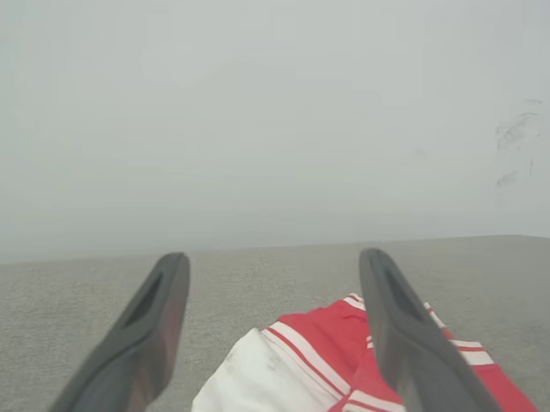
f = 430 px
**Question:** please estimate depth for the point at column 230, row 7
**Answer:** About 0.536 m.

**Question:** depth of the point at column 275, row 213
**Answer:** About 0.663 m.

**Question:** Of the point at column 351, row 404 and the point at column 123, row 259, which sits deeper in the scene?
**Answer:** The point at column 123, row 259.

